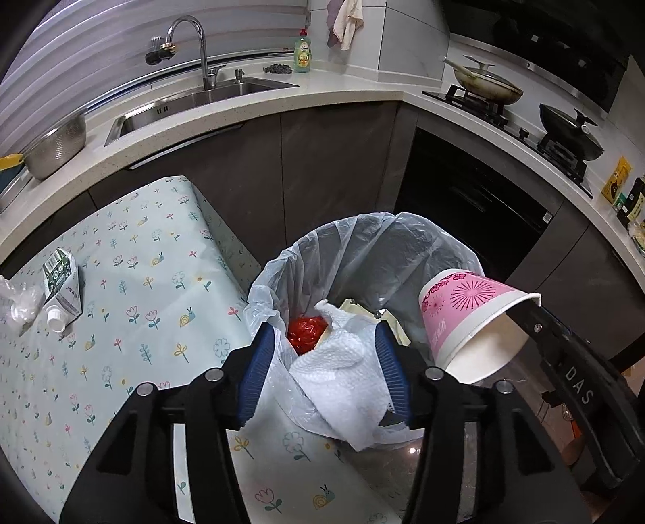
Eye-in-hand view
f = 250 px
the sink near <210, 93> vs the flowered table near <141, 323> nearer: the flowered table
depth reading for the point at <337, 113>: 66.3 cm
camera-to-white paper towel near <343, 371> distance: 16.7 cm
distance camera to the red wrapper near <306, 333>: 30.1 cm
